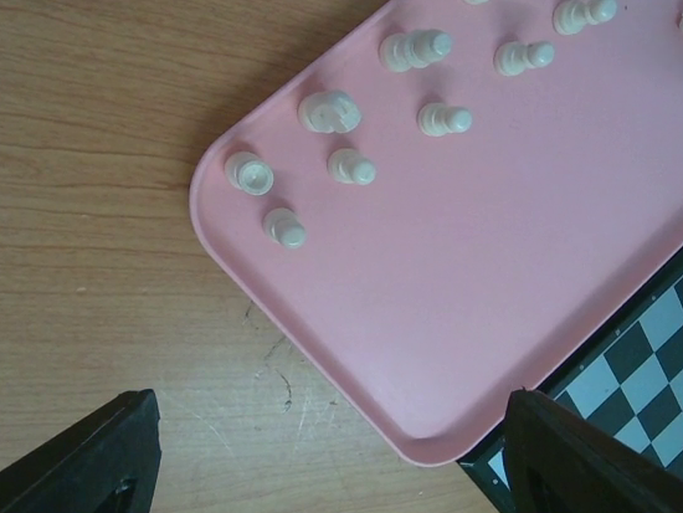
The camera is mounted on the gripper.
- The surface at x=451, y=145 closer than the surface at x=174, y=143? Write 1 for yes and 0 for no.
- 0
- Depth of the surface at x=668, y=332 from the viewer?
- Approx. 31.4 centimeters.
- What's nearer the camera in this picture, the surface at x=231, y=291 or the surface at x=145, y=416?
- The surface at x=145, y=416.
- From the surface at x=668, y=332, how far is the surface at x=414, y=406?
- Approx. 17.7 centimeters.
